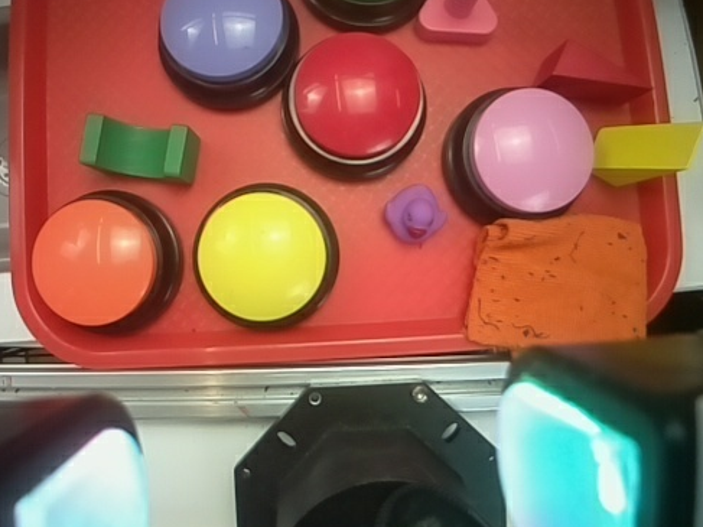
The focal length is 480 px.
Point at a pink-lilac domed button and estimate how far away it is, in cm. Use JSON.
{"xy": [518, 149], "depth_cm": 25.4}
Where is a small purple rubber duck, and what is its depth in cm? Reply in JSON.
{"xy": [416, 217], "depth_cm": 26.3}
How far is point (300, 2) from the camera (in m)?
0.291
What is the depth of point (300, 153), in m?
0.278
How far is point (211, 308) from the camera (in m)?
0.283
